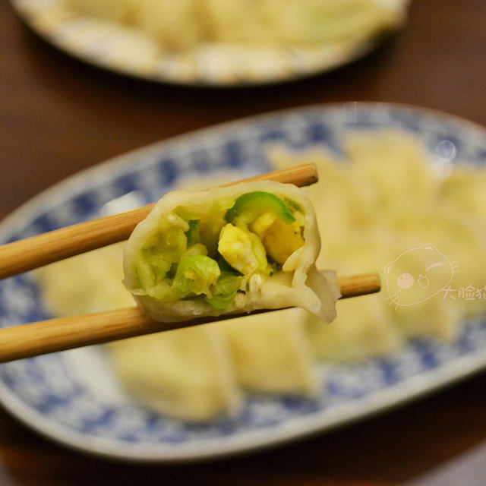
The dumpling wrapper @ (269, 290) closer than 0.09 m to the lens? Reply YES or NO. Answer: NO
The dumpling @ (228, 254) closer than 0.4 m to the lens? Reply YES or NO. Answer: YES
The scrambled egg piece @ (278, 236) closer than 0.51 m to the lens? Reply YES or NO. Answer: YES
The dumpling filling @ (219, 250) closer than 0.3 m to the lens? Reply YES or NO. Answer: YES
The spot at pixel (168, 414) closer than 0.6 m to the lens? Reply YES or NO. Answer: YES
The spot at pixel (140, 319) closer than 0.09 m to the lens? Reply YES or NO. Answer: NO
